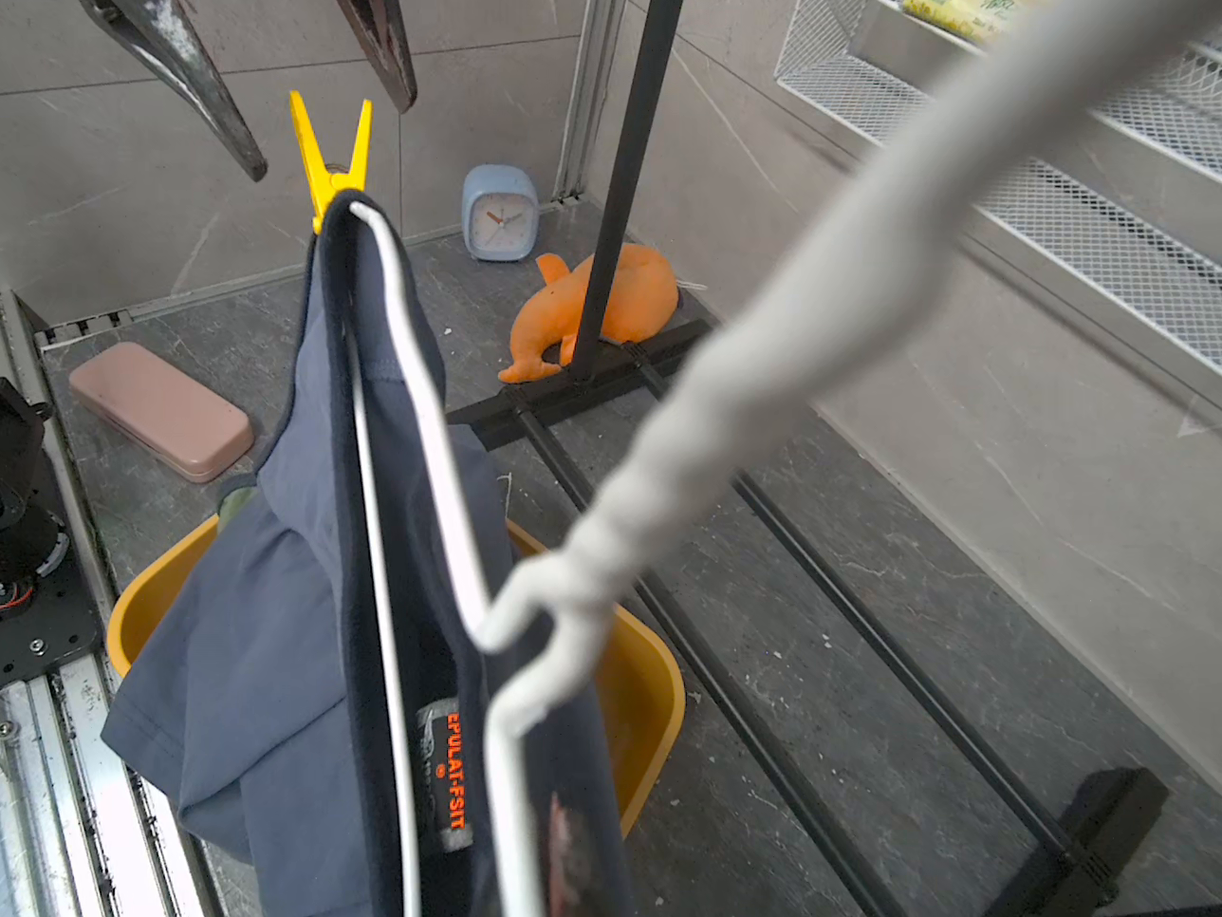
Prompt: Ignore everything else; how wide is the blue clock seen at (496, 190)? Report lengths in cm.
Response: Probably around 9.1cm.

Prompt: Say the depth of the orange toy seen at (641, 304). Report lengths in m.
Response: Close to 0.702m.

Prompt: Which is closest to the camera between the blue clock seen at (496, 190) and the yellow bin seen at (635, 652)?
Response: I'd say the yellow bin.

